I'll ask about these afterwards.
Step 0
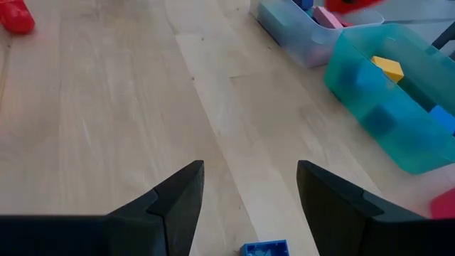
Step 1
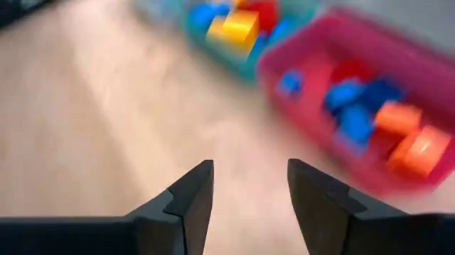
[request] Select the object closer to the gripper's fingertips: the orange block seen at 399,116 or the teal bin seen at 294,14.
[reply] orange block
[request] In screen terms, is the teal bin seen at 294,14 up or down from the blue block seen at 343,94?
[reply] up
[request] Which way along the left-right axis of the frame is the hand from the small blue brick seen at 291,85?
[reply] left
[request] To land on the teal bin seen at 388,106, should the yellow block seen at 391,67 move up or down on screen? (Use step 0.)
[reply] down
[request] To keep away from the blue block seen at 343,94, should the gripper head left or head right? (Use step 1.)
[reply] left
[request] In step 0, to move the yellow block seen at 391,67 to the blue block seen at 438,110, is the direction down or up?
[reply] down
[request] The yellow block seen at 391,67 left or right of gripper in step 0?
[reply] right
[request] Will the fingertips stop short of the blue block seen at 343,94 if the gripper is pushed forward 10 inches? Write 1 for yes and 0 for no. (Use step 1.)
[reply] 0
